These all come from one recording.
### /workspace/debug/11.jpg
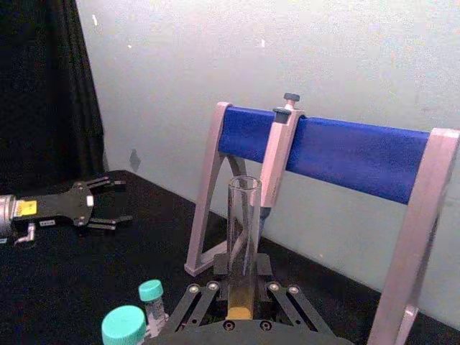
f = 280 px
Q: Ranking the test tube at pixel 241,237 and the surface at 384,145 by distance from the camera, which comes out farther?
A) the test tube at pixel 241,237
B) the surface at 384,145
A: B
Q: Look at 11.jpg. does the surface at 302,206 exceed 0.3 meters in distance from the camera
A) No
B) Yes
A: B
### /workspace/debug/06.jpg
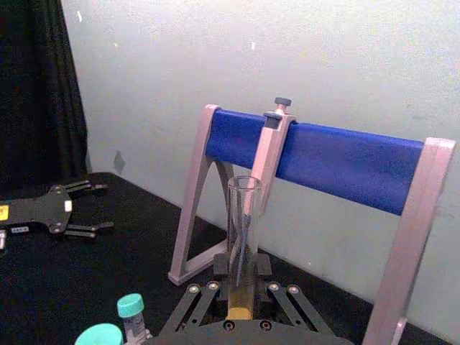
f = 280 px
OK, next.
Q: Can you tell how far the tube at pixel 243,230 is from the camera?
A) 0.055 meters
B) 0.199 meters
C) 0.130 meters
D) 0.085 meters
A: C
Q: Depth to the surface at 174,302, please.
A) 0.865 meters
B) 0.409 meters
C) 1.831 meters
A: B
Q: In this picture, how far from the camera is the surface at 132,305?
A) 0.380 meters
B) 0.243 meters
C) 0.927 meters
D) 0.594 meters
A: B
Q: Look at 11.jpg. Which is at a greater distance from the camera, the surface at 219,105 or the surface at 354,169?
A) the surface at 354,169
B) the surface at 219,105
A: B
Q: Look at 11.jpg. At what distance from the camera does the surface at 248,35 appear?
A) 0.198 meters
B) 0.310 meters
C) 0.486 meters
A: C
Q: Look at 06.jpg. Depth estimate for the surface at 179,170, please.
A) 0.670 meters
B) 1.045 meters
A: A
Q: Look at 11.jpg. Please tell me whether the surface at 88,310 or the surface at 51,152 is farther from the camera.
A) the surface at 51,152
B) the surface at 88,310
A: A
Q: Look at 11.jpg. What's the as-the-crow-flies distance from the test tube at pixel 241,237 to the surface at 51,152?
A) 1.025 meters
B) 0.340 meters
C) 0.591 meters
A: A
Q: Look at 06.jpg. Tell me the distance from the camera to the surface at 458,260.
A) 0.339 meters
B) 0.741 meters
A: A
